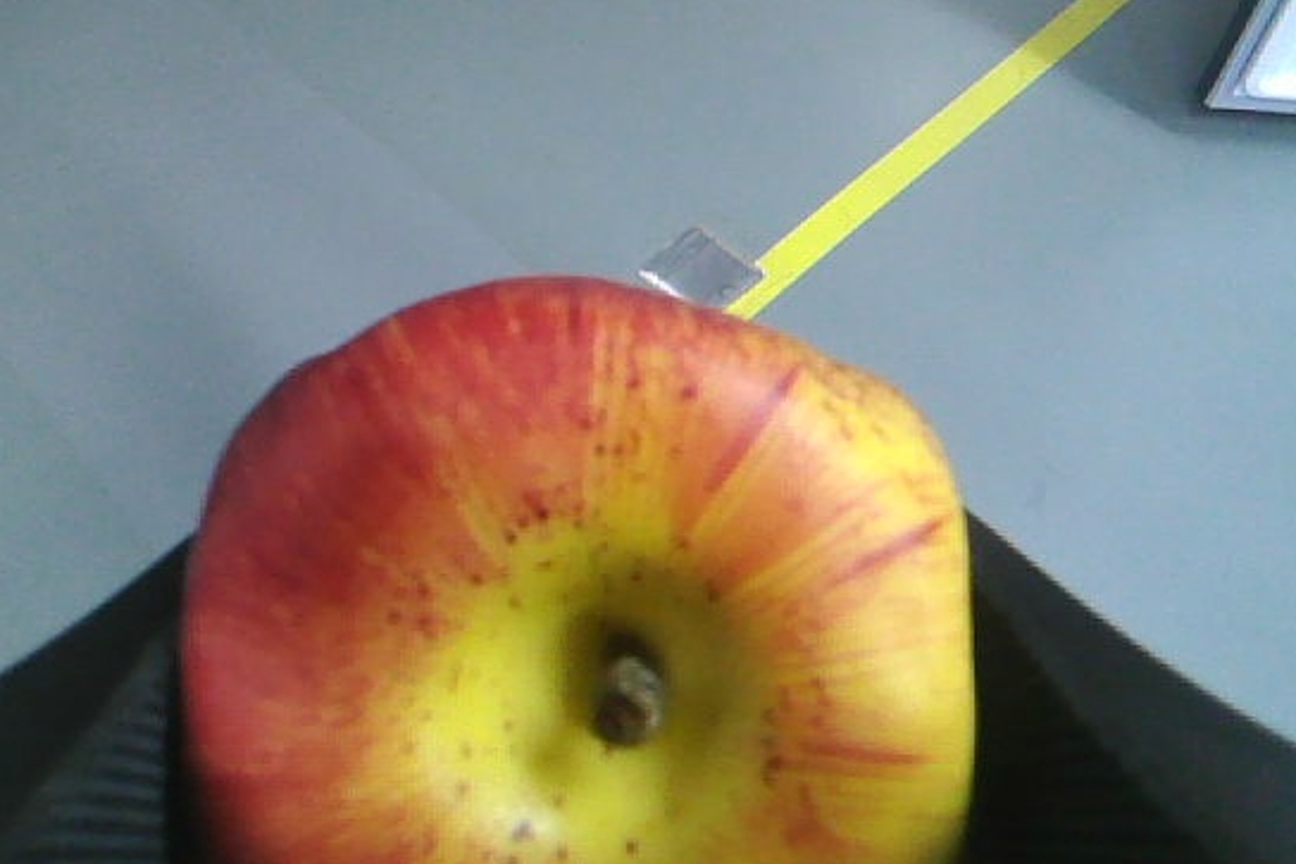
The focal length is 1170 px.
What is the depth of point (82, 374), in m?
1.416
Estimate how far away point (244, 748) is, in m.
0.090
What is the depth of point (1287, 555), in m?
1.236
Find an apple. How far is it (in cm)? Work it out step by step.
Position in the image: (570, 565)
Edge pixels: (189, 587), (968, 587)
Apparent span = 968 - 189 = 779 px
Real span ≈ 6.3 cm
Depth = focal length × real span / apparent span = 1170 × 6.3 / 779 = 9.5 cm
